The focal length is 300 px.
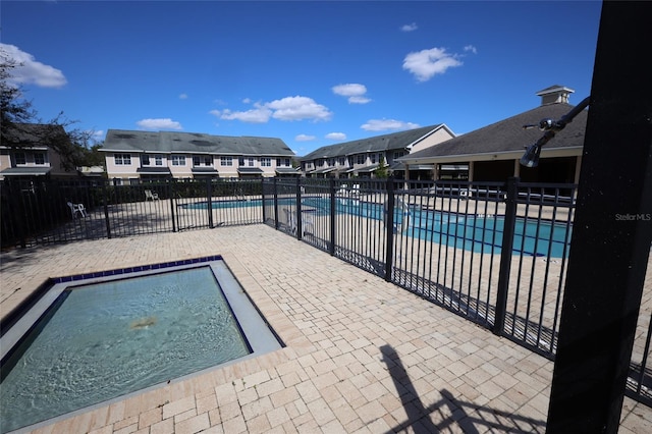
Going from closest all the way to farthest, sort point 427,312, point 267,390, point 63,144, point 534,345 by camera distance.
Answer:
1. point 267,390
2. point 534,345
3. point 427,312
4. point 63,144

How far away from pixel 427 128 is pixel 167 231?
3780cm

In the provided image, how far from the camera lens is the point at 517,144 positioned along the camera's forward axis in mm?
18359

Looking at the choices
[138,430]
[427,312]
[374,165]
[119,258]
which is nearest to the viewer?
[138,430]

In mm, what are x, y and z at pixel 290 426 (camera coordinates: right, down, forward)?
(-282, 1677, 2418)

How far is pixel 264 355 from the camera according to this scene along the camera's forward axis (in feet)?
11.1

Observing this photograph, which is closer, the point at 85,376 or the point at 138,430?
the point at 138,430

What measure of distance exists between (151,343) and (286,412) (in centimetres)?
276

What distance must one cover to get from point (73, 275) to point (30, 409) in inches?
155

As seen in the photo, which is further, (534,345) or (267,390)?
(534,345)

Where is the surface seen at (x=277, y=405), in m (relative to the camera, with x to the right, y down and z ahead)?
(-0.42, 1.65, 2.64)

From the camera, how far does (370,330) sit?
3.86 m

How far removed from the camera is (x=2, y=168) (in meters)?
28.4

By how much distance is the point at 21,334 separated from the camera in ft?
14.3

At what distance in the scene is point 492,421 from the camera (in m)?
2.44

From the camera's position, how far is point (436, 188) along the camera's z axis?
13.9ft

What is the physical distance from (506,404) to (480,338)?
1091 mm

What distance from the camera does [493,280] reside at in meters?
5.64

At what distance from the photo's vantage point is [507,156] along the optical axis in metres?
18.1

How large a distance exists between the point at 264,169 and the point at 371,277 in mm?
40317

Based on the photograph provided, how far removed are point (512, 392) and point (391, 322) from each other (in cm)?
154

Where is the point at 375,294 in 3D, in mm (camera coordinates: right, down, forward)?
(813, 1283, 4969)

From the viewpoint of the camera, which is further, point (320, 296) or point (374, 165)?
point (374, 165)
